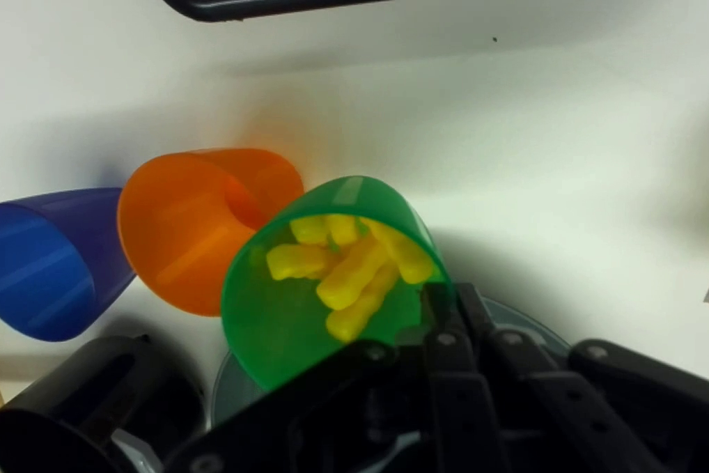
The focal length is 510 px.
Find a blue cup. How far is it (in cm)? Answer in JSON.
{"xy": [37, 265], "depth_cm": 31.0}
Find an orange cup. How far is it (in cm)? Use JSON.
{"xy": [183, 223], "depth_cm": 27.1}
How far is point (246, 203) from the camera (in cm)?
30.4
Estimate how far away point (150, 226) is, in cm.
25.3
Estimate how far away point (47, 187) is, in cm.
34.0
